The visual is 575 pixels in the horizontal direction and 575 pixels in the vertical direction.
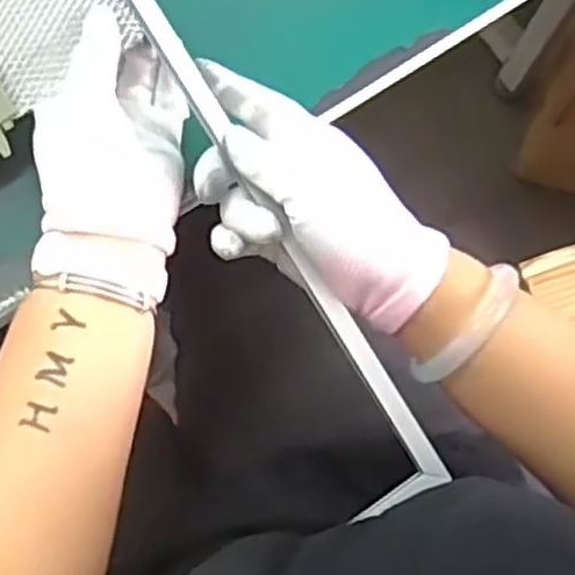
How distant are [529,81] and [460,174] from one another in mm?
176

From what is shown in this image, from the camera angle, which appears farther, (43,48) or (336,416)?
(336,416)

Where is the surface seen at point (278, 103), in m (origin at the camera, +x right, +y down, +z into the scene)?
(-0.005, -0.098, 0.437)

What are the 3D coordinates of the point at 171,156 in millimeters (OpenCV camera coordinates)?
(-65, -73, 449)

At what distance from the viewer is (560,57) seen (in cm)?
118.5

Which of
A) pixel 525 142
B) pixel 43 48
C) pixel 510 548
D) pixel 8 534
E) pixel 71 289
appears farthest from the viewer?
pixel 525 142

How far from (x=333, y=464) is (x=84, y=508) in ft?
0.667

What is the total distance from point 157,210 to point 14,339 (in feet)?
0.325

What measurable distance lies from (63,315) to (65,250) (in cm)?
3.4

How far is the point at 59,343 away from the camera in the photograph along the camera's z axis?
15.00 inches

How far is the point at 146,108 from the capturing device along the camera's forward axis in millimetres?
473

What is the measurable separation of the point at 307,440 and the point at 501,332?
169mm

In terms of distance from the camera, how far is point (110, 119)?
0.423 m

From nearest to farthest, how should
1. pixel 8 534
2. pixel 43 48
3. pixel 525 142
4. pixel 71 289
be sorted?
pixel 8 534 < pixel 71 289 < pixel 43 48 < pixel 525 142

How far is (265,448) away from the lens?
1.831 ft

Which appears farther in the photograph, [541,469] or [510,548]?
[541,469]

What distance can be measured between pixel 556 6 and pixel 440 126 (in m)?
0.271

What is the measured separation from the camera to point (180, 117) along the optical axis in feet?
1.569

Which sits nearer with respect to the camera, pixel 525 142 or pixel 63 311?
pixel 63 311

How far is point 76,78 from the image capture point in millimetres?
426

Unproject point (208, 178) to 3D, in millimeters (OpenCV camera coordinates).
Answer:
(-41, -57, 422)

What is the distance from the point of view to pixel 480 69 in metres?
1.302

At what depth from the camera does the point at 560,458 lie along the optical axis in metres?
0.434
